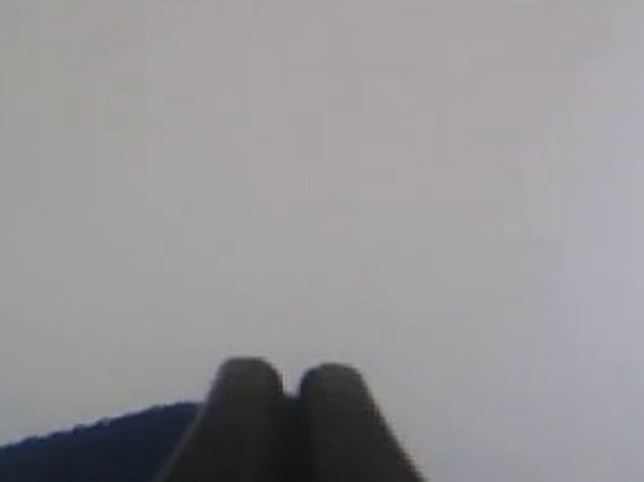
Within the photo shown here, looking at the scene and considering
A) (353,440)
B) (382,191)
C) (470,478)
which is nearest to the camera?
(353,440)

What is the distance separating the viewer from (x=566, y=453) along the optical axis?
0.841ft

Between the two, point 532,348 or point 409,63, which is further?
point 409,63

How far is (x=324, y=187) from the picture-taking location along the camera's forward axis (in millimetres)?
295

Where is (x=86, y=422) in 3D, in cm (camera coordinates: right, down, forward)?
(-5.4, 4.2, 25.7)

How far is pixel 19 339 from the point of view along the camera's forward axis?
26.8 centimetres

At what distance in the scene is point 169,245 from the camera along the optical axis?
28.4cm

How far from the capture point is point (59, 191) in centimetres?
29.3

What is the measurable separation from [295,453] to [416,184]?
20.0 centimetres

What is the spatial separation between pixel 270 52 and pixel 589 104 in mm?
92

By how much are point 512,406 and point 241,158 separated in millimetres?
98

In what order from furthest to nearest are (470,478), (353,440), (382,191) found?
(382,191) > (470,478) > (353,440)

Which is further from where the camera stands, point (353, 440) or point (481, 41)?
point (481, 41)

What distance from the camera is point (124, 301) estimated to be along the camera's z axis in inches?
10.81

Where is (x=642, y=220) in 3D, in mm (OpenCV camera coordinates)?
(83, -5, 291)

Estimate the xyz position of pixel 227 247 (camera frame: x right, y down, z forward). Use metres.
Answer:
(-0.024, 0.002, 0.284)

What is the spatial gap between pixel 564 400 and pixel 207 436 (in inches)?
7.05

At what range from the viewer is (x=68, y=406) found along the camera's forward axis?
0.259 m

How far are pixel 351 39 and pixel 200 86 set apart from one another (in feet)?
0.156

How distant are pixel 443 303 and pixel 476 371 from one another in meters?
0.019

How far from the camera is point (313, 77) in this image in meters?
0.316

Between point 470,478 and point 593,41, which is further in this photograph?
point 593,41

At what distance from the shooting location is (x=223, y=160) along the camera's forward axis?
11.80 inches
